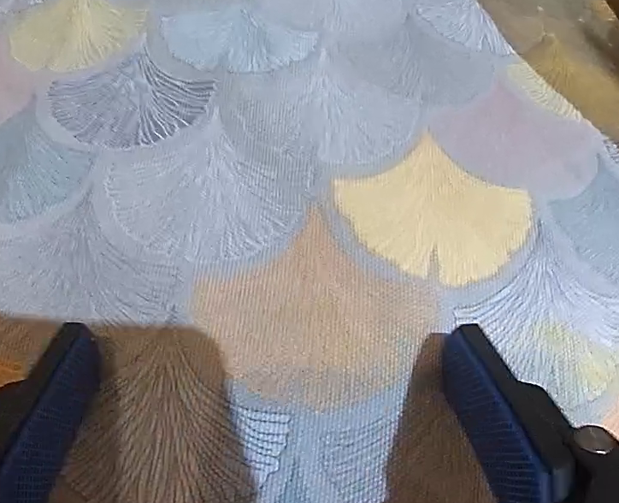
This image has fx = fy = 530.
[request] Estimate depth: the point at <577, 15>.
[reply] 20.0 centimeters
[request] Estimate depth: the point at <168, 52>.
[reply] 16.4 centimeters
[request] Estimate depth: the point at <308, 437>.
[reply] 10.9 centimeters
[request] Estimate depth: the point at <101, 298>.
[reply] 12.1 centimeters
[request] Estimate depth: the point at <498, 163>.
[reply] 15.1 centimeters
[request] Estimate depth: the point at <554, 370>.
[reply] 12.0 centimeters
